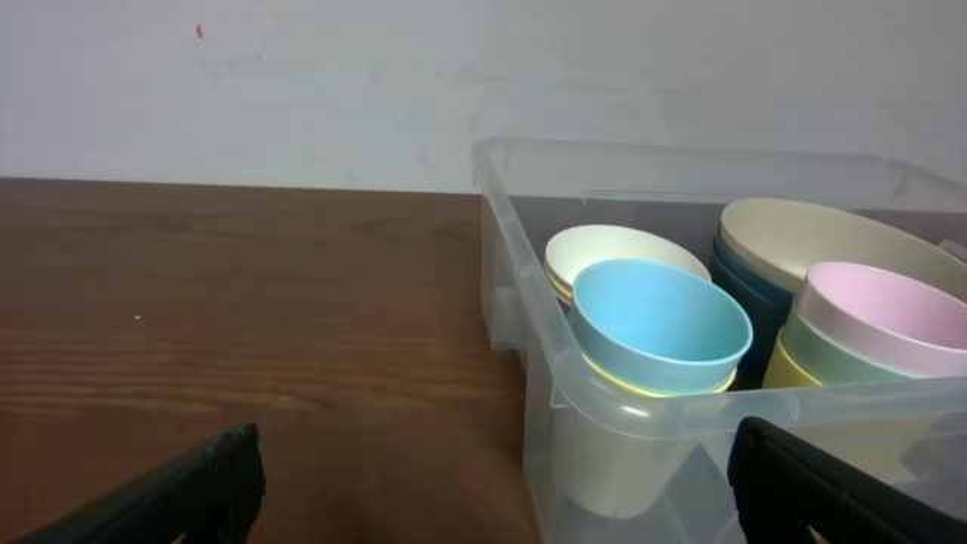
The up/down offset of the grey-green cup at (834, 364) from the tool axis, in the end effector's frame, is 6.4 cm down.
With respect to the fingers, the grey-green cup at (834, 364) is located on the right.
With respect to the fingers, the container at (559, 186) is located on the right.
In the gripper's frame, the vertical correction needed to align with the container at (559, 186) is 4.1 cm down.
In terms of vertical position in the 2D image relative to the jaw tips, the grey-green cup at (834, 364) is further up.
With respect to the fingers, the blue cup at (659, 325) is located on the right.
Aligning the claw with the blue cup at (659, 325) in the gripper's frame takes 8.6 cm right and 5.8 cm down.
